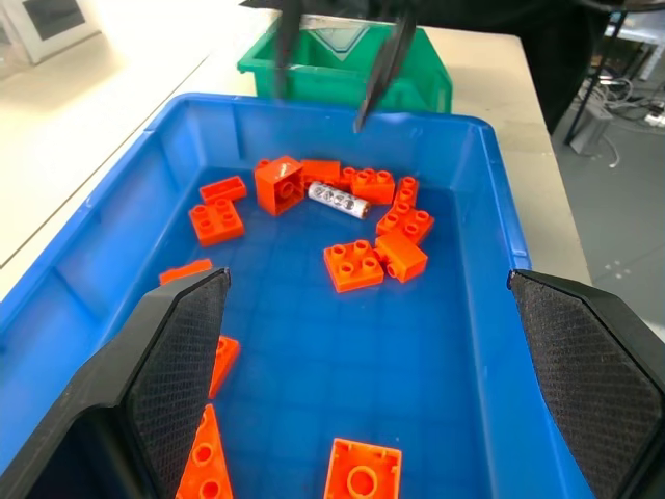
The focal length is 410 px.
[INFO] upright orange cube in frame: Yes
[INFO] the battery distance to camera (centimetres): 28.6
